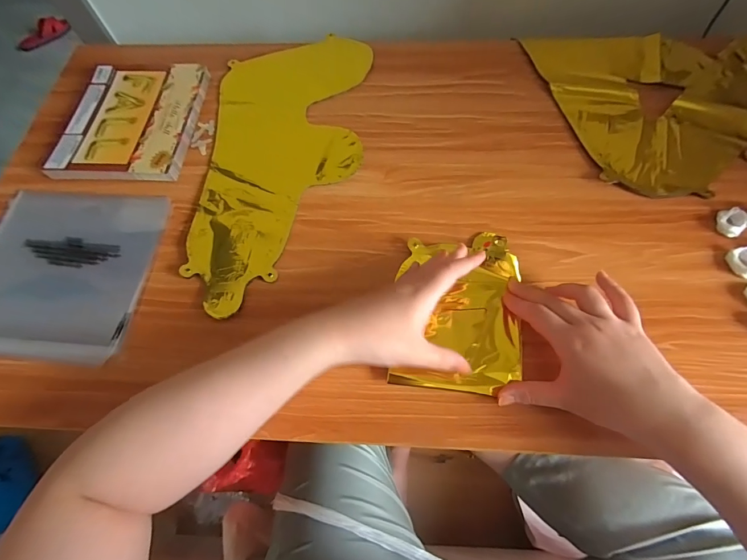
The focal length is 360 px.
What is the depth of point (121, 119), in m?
0.469
